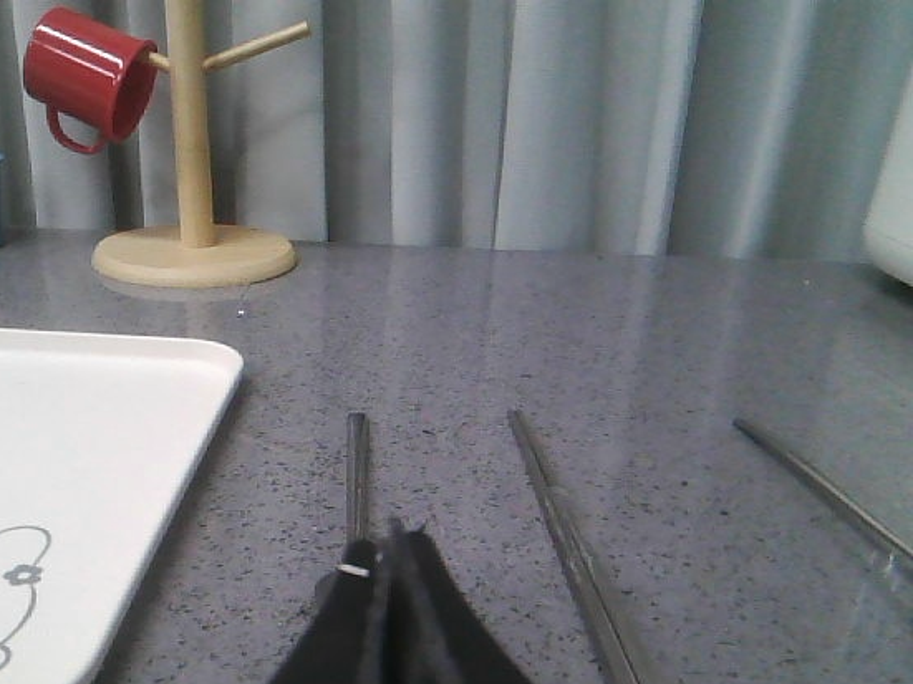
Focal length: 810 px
How close are the fingertips to the tray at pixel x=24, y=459, distance-wise?
a: 26.3 cm
b: 15.0 cm
c: 46.1 cm
d: 80.9 cm
Answer: a
